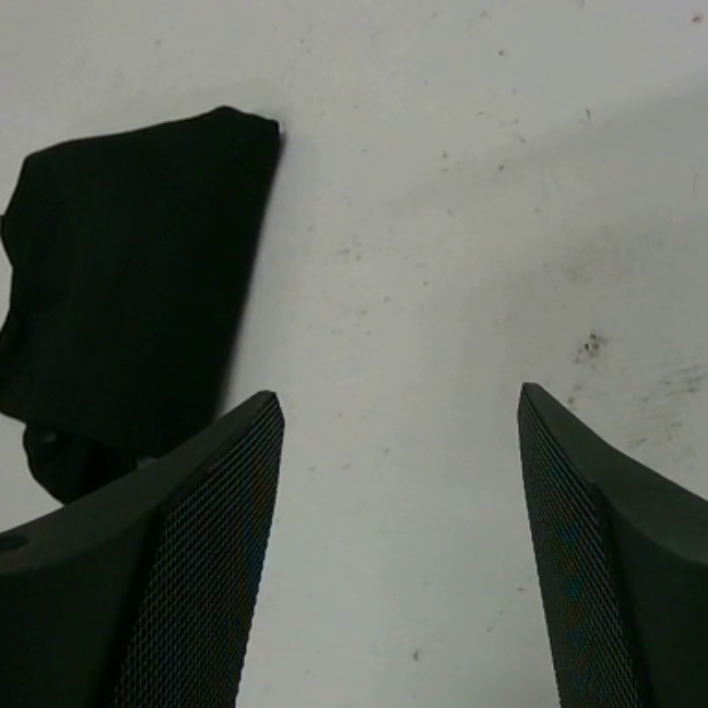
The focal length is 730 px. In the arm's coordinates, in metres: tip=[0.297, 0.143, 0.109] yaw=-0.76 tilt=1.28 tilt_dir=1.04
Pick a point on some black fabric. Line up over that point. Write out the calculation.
Black fabric: pixel (131, 228)
Spot straight below the gripper: (590, 452)
Error right in the picture ≈ -0.220 m
Error up in the picture ≈ 0.127 m
Picture right, in the arm's axes = (cos(yaw), sin(yaw)) = (cos(-0.76), sin(-0.76)) = (0.725, -0.689)
Picture up, in the arm's axes = (-sin(yaw), cos(yaw)) = (0.689, 0.725)
Move = error right × picture right + error up × picture up = -0.220 × (0.725, -0.689) + 0.127 × (0.689, 0.725) = (-0.072, 0.244) m
Target = tip + move = (0.297, 0.143) + (-0.072, 0.244) = (0.225, 0.387) m
Length of the move = √((-0.072)² + 0.244²) = 0.254 m
Lined up to begin with (within 0.02 m)? 0.254 ≥ 0.02, so no
